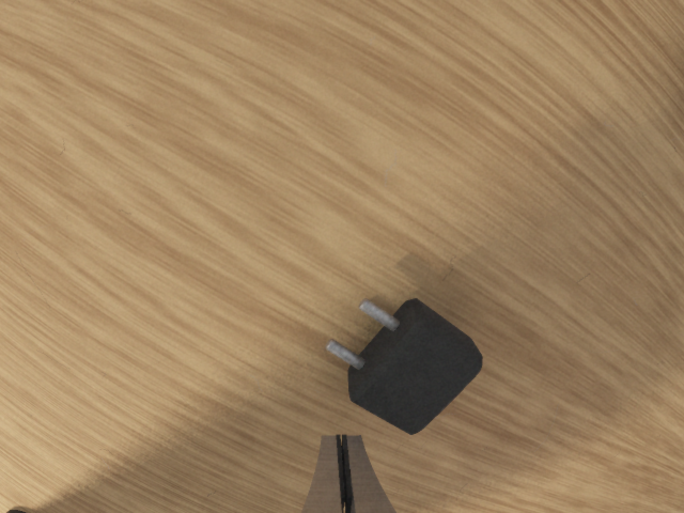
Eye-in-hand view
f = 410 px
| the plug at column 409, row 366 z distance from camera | 13cm |
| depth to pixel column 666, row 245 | 14cm |
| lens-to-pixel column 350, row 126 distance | 13cm |
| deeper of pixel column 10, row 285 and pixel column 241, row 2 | Pixel column 10, row 285 |
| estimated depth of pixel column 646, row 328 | 16cm |
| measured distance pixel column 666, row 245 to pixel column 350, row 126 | 15cm |
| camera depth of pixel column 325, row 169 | 14cm |
